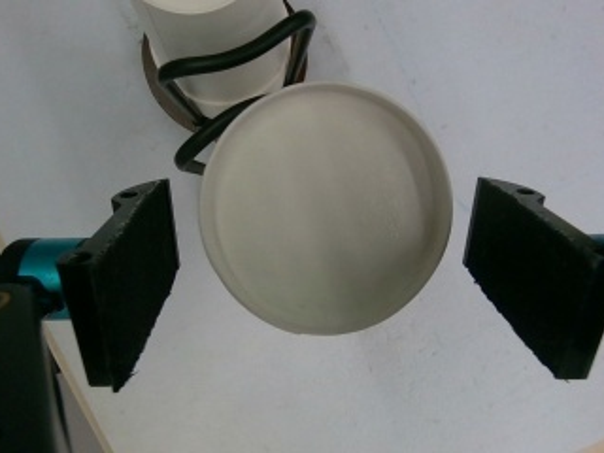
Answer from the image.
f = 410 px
Along the viewing direction, how far away is point (187, 23)? I need it in mm.
134
Estimate the distance from the camera to point (85, 318). I need it in mm.
71
What distance is point (408, 27) from the camera at? I need it in mm.
280
